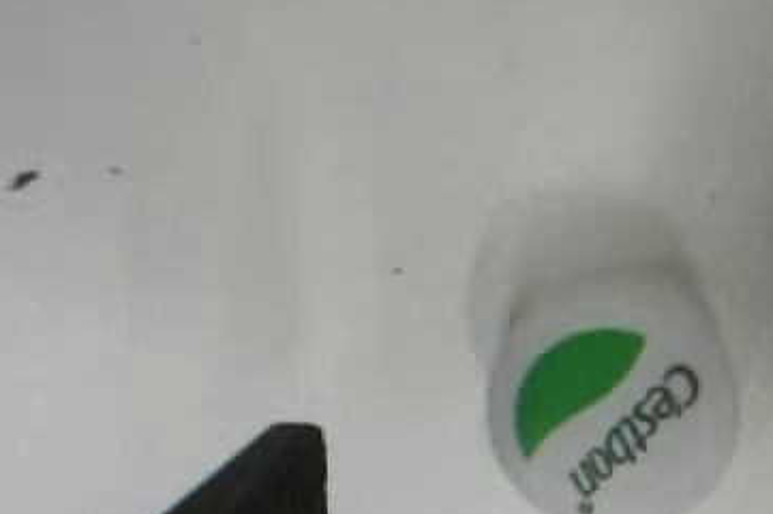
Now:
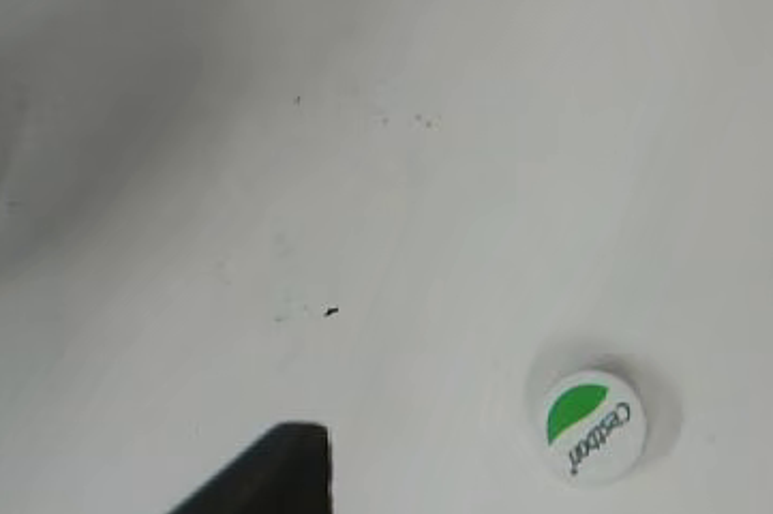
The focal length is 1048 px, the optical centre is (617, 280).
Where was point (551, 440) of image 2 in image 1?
[527, 444]
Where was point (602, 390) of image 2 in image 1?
[632, 345]
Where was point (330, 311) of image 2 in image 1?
[28, 176]
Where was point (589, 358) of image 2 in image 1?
[598, 241]
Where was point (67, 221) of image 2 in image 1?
out of view
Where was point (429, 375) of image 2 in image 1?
[262, 295]
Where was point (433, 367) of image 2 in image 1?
[267, 277]
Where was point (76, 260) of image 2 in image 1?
out of view
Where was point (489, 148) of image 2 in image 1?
out of view
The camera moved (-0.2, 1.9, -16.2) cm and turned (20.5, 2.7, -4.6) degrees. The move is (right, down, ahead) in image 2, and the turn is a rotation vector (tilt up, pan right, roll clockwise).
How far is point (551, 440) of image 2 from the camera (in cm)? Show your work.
Match in image 1: (527, 444)
Lens distortion: small
Corrected for the turn = (527, 444) rotated by (-20.5, -2.7, 4.6) degrees = (430, 861)
Disparity in y = 861 - 440 = 421 px
Pixels from centre = 861 - 280 = 581 px
Depth = (focal length * move down - pixels from centre * move ahead) / disparity = (1048 * 1.9 - 581 * (-16.2)) / 421 = (1991.2 - (-9412.2)) / 421 = 11403.4 / 421 = 27.1 cm
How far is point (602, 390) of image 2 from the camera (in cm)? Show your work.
Match in image 1: (632, 345)
Lens distortion: small
Corrected for the turn = (632, 345) rotated by (-20.5, -2.7, 4.6) degrees = (559, 746)
Disparity in y = 746 - 390 = 356 px
Pixels from centre = 746 - 280 = 466 px
Depth = (focal length * move down - pixels from centre * move ahead) / disparity = (1048 * 1.9 - 466 * (-16.2)) / 356 = (1991.2 - (-7549.2)) / 356 = 9540.4 / 356 = 26.8 cm
